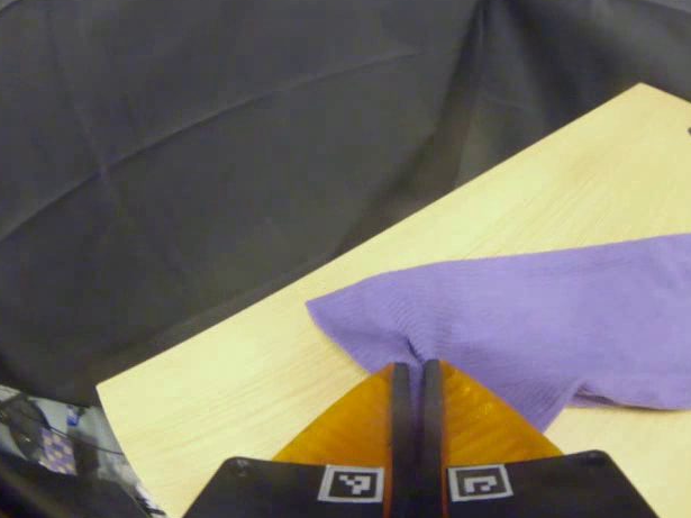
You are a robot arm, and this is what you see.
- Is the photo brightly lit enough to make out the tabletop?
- Yes, the tabletop is brightly lit and easy to make out.
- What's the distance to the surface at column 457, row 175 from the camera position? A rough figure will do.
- Roughly 96 centimetres
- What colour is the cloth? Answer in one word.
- Purple
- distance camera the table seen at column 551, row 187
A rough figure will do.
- Roughly 24 centimetres
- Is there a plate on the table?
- No, there is no plate to be seen on the table.
